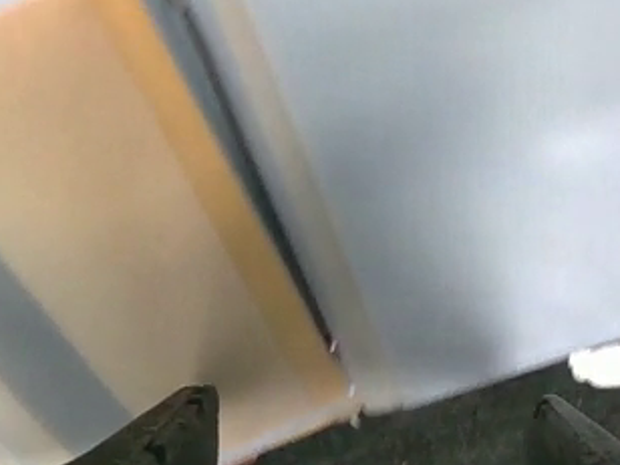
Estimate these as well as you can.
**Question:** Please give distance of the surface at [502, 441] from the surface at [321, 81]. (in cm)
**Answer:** 10.4

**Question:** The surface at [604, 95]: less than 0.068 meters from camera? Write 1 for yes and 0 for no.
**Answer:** 0

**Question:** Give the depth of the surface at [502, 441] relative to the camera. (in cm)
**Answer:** 19.0

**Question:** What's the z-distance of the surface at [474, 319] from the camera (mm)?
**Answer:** 147

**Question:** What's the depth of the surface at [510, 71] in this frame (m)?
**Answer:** 0.124

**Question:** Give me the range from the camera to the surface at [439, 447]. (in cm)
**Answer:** 18.6

